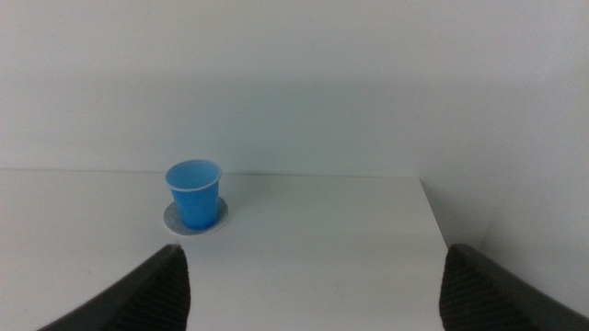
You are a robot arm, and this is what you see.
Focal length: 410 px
3D dist point (395,254) to point (479,224) - 11.3 in
farther from lens, point (479,224) or point (386,47) - Point (479,224)
real distance point (109,103) to point (335,173) - 14.5 in
